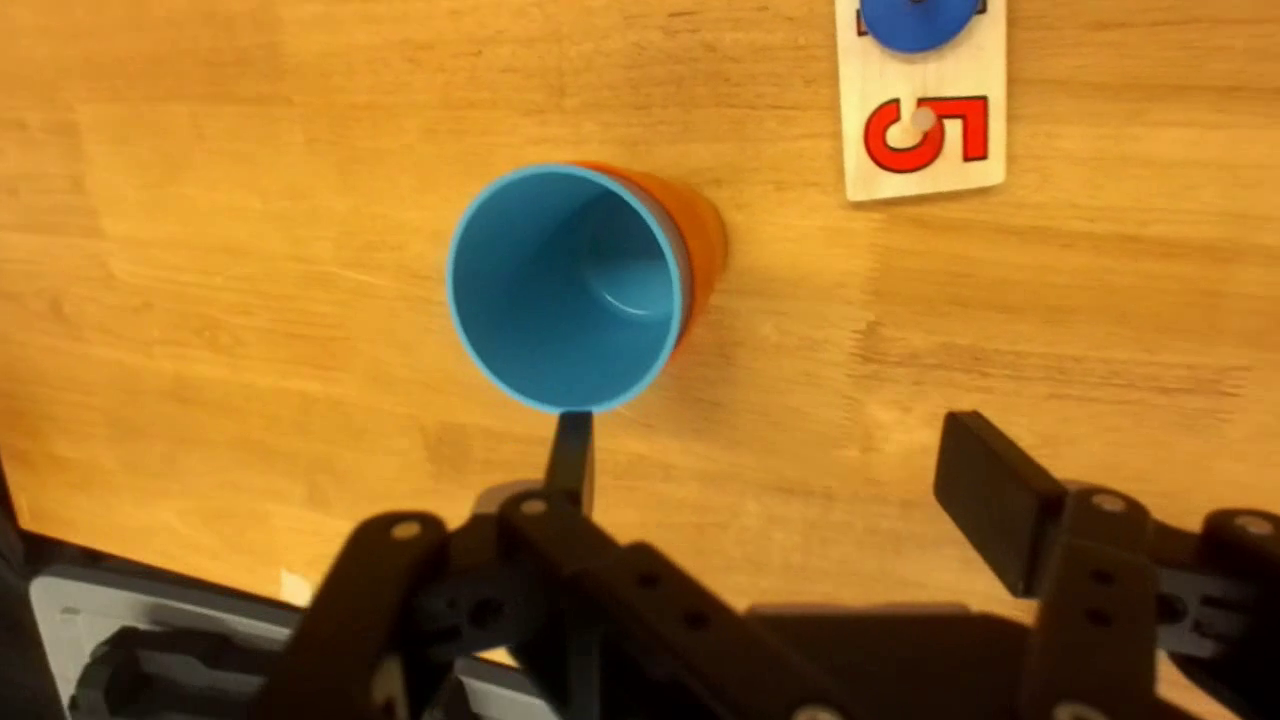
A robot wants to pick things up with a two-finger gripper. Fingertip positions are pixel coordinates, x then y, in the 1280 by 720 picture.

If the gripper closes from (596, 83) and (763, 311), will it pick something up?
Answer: No

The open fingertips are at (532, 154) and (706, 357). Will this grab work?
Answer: Yes

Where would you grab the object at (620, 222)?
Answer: [[618, 143], [705, 339]]

